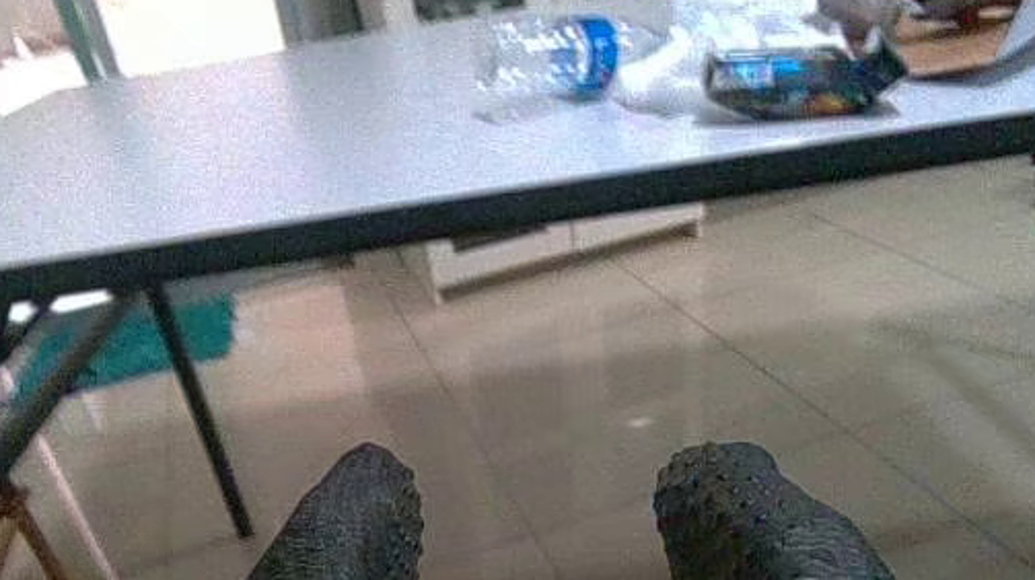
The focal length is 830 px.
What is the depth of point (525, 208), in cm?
43.1
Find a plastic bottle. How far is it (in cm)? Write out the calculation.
Location: (536, 58)
Endpoints: (478, 75), (657, 35)
Size in the image = √((657 - 478)² + (75 - 35)²) = 183 px
Physical size ≈ 11.9 cm
Depth = focal length × physical size / size in the image = 830 × 11.9 / 183 = 54.0 cm
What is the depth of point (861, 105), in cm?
44.0
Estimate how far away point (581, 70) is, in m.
0.530
